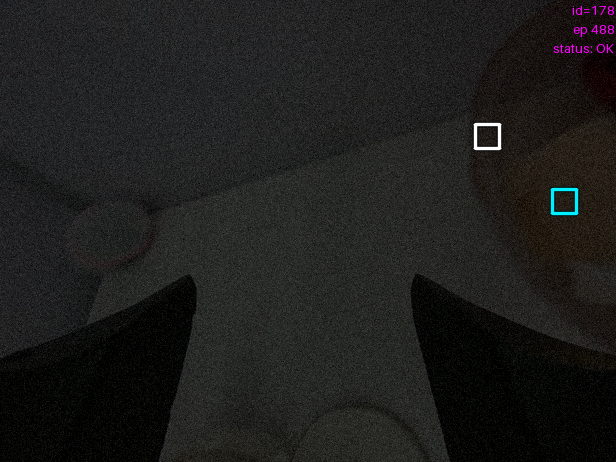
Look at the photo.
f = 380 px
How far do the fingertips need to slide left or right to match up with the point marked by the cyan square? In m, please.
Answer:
Roughly 0.252 m right.
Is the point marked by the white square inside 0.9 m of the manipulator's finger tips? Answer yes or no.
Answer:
Yes.
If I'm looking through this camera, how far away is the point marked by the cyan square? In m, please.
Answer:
That's 0.359 m.
